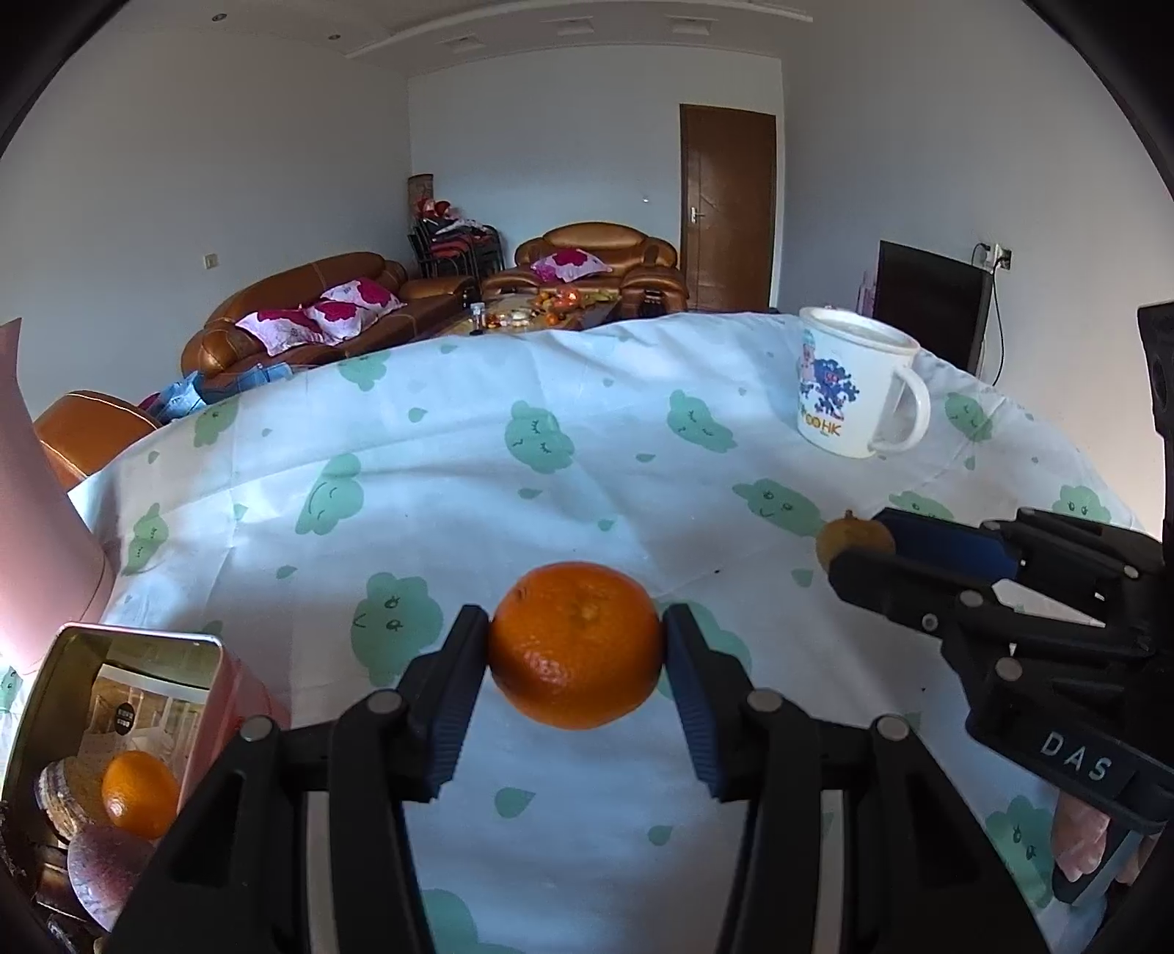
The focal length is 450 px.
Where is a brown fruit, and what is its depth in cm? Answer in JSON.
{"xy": [850, 531], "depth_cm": 12.5}
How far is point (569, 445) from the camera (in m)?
0.308
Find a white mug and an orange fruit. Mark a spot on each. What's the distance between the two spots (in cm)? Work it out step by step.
White mug: at (853, 362), depth ≈ 25.2 cm
Orange fruit: at (577, 643), depth ≈ 10.0 cm
Gap in the image plane ≈ 22.8 cm
Depth gap = 25.2 - 10.0 = 15.2 cm
Straight-line distance = √(gap in the image plane² + depth gap²) = √(22.8² + 15.2²) = 27.4 cm
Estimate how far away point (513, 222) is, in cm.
360.6
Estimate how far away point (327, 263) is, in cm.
246.7
